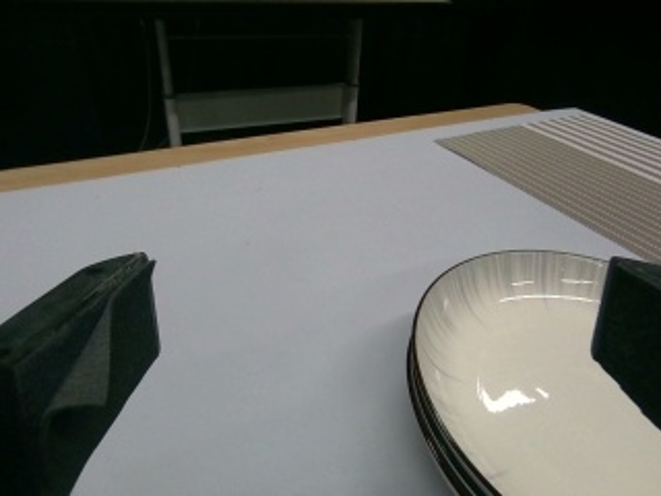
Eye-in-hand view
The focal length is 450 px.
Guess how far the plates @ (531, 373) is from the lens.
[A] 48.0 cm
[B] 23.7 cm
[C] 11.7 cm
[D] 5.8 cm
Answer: [B] 23.7 cm
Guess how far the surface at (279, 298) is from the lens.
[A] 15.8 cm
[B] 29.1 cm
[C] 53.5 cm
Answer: [B] 29.1 cm
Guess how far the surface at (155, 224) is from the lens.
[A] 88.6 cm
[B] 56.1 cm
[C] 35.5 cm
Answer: [C] 35.5 cm
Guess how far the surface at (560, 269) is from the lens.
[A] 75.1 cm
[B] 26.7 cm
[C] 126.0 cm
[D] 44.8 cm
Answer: [B] 26.7 cm
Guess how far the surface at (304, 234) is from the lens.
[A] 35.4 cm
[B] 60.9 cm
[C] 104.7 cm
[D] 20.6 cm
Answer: [A] 35.4 cm
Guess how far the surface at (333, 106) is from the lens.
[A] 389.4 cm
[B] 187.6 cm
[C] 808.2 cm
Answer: [B] 187.6 cm
